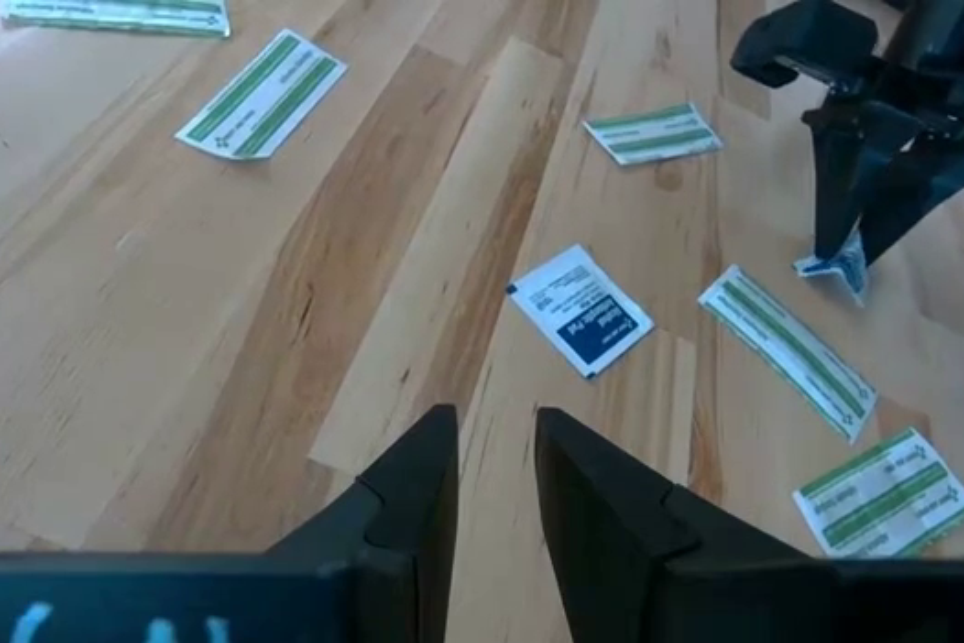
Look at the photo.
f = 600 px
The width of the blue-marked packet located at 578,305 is 5.0 cm.
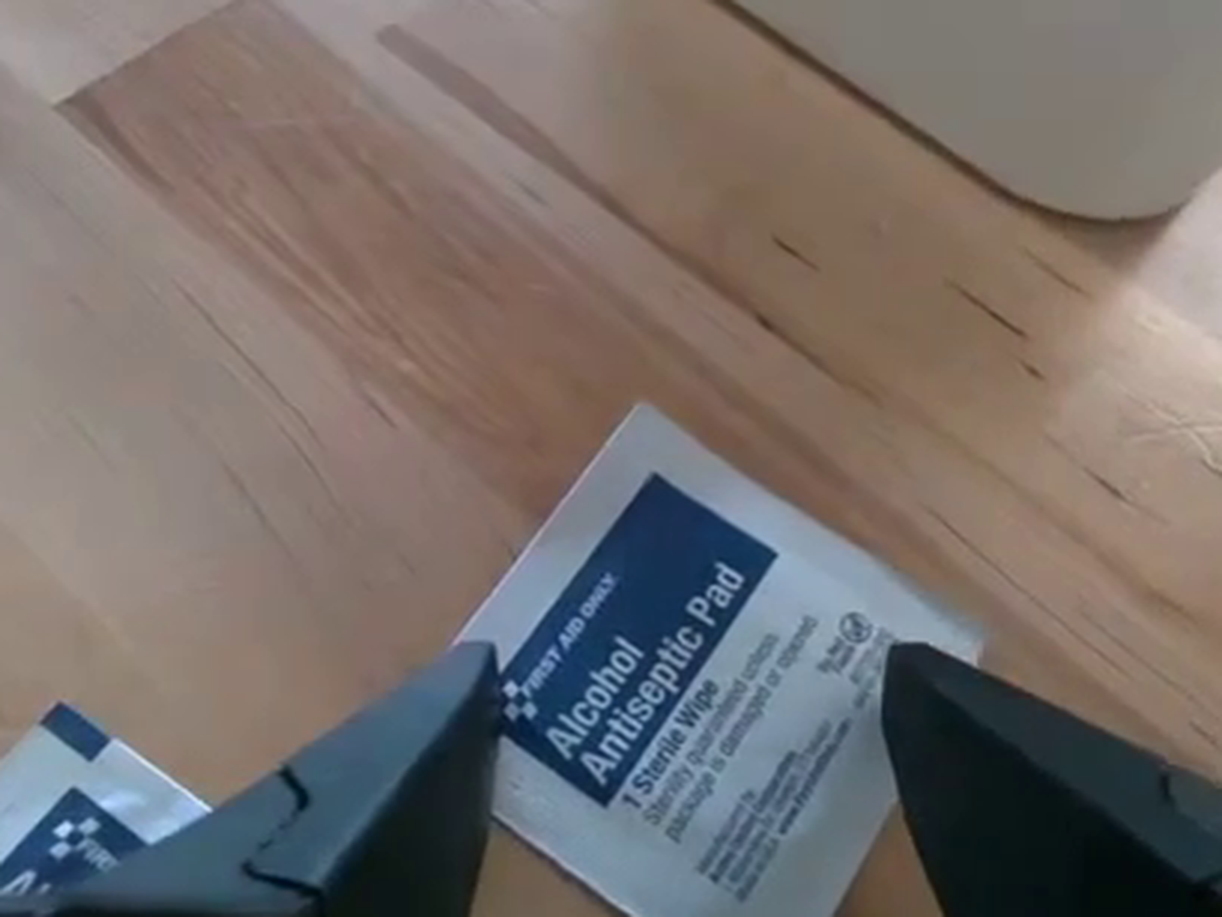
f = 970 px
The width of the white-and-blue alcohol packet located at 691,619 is 5.1 cm.
